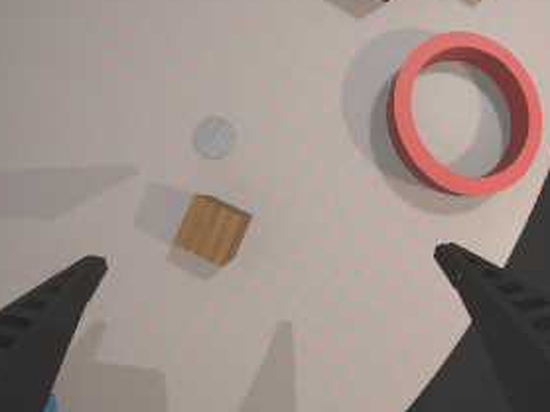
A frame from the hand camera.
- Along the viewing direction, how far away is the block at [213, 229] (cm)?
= 19.2
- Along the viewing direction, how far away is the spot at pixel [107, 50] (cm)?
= 23.1
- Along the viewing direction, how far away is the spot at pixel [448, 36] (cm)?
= 17.9
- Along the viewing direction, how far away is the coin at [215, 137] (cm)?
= 21.9
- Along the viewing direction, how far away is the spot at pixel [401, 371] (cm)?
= 20.9
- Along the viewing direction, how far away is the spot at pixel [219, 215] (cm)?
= 19.2
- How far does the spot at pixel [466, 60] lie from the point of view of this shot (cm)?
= 19.6
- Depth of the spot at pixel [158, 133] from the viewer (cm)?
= 22.6
